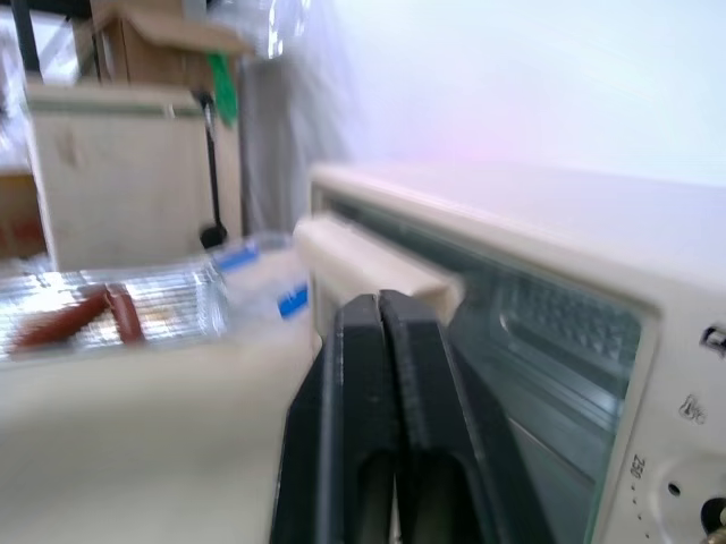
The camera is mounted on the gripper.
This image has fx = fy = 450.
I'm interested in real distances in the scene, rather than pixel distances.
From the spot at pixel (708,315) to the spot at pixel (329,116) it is 85.9 centimeters.
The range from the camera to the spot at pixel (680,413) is 14.1 centimeters.
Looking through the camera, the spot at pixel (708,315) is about 12.9 centimeters away.
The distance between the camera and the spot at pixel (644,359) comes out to 14.8 centimeters.
